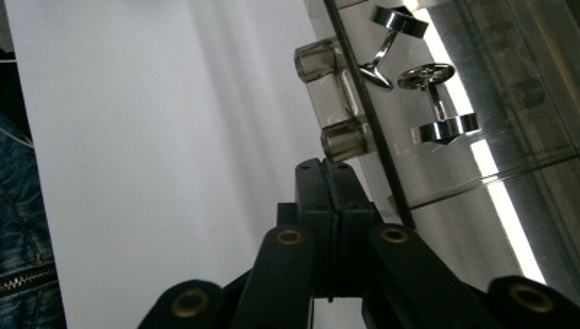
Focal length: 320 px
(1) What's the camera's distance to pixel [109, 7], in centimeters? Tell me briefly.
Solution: Pixel [109, 7] is at a depth of 18.6cm.
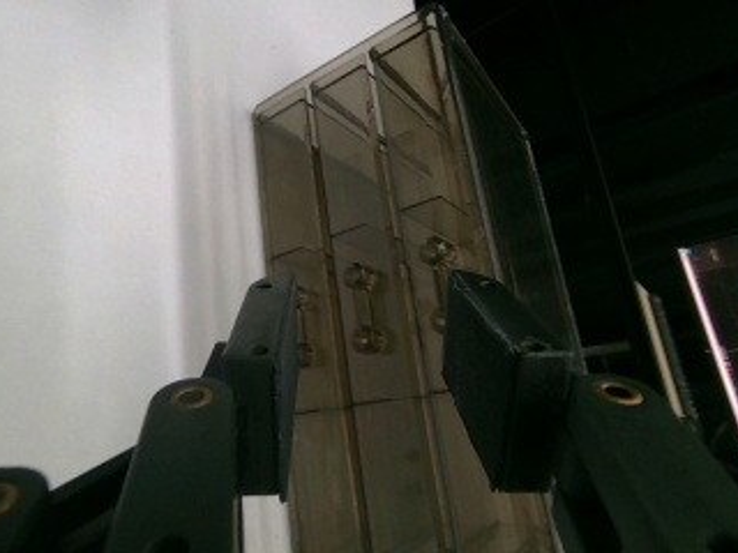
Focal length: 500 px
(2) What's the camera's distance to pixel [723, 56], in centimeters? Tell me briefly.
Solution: Pixel [723, 56] is at a depth of 139.4cm.
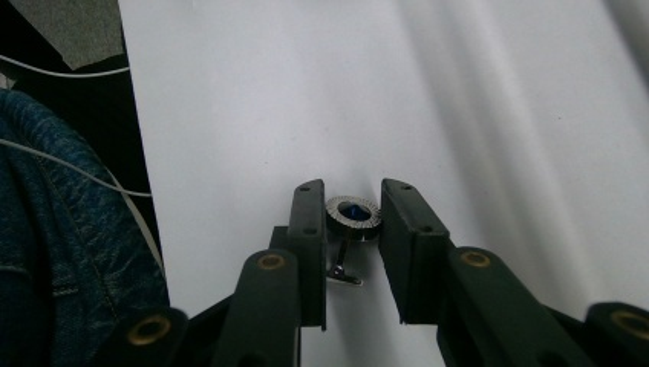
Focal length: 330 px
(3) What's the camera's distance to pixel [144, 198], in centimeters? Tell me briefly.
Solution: Pixel [144, 198] is at a depth of 21.6cm.
